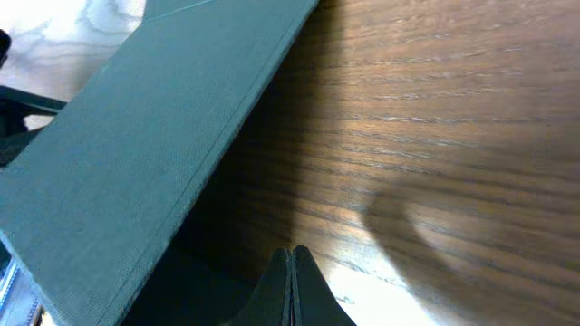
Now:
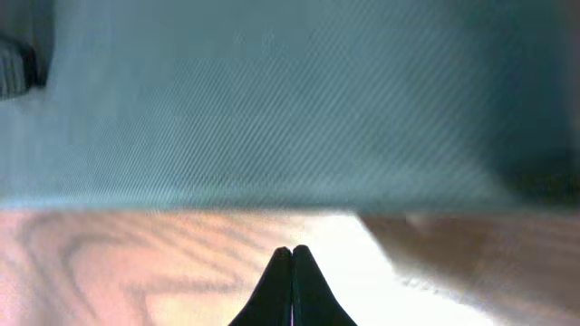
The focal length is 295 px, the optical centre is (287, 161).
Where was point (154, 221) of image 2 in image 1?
out of view
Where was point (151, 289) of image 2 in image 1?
out of view
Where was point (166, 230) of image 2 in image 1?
out of view
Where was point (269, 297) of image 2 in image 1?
on the gripper
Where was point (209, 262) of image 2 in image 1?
out of view
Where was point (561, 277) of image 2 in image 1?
out of view
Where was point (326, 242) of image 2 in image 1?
out of view
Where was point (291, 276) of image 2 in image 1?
on the gripper
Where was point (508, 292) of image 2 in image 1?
out of view
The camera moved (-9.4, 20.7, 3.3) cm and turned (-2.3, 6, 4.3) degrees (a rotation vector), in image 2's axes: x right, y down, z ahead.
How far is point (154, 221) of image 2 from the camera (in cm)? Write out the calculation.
Match in image 1: out of view, so can't triangulate
Depth ~ 20.0 cm
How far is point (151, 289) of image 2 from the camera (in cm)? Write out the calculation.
Match in image 1: out of view, so can't triangulate
Depth ~ 19.9 cm
